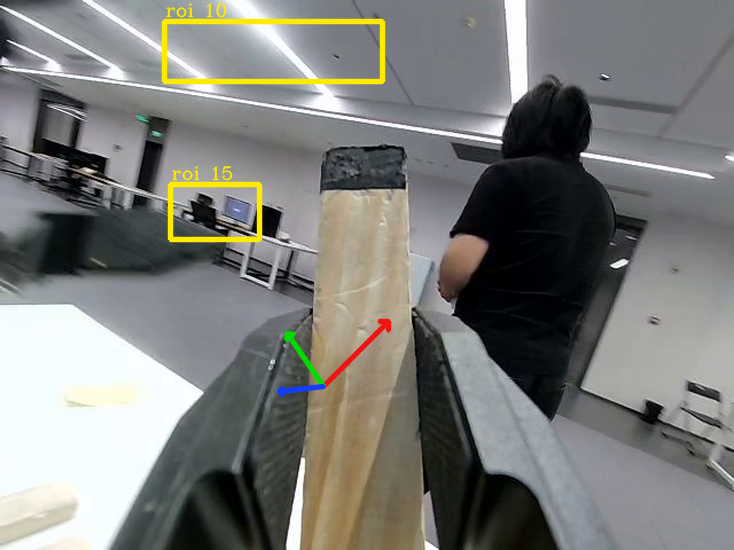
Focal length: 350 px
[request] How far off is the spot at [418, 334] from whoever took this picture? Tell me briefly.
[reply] Around 0.090 meters.
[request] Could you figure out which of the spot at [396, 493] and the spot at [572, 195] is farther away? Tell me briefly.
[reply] Farther: the spot at [572, 195]
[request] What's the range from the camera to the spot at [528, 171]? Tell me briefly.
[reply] I'd say 0.881 meters.
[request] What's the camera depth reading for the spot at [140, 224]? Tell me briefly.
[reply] Looks like 0.155 meters.
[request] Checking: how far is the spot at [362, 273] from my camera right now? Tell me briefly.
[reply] The depth is 0.097 meters.
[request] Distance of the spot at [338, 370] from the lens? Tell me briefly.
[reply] It's 0.091 meters away.
